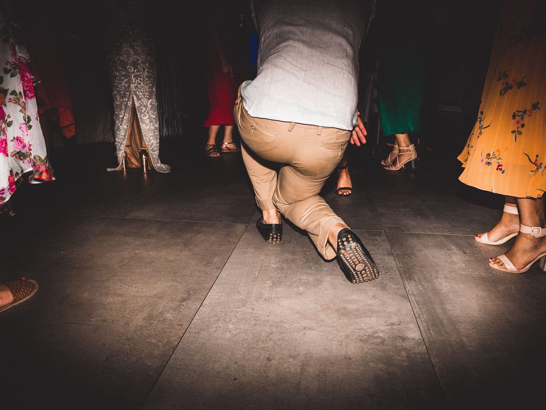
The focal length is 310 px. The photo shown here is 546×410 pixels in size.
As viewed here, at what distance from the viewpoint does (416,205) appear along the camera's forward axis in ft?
6.87

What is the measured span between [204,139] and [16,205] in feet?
10.6

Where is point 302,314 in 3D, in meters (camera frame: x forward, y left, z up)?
(1.04, -0.10, -0.37)

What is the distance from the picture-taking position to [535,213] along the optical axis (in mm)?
1243

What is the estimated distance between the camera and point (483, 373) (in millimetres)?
803

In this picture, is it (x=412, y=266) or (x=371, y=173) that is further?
(x=371, y=173)

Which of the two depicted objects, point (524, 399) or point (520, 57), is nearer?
point (524, 399)

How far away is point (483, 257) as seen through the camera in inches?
55.9

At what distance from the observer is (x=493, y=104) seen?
1274 millimetres

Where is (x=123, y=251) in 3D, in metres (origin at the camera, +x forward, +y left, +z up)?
(1.48, 0.70, -0.22)

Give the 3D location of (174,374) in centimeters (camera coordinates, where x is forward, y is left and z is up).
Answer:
(82, 26, -44)

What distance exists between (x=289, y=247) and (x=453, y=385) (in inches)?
34.2

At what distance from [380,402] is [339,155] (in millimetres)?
762

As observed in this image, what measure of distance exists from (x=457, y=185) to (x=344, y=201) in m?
1.10

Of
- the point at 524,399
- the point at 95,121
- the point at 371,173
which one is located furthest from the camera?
the point at 95,121

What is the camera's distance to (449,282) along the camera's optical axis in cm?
121

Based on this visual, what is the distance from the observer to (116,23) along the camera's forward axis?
2534 mm

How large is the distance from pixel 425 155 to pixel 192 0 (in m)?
3.80

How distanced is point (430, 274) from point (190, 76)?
204 inches

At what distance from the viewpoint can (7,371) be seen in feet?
2.75

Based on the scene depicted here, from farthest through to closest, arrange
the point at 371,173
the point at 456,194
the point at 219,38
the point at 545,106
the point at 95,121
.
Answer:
the point at 95,121 > the point at 219,38 > the point at 371,173 > the point at 456,194 > the point at 545,106

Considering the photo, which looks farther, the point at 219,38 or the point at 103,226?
the point at 219,38

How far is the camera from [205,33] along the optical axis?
3591mm
